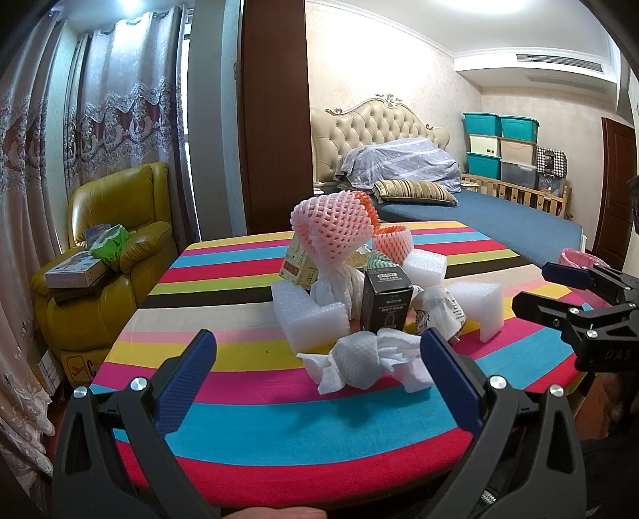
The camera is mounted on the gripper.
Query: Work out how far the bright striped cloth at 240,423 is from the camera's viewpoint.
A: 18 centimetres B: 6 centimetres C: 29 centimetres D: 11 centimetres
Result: A
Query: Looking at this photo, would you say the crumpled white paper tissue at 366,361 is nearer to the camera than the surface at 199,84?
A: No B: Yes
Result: B
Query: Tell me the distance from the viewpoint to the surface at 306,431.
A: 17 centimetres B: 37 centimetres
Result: A
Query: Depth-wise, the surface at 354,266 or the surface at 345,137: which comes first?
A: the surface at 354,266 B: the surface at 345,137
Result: A
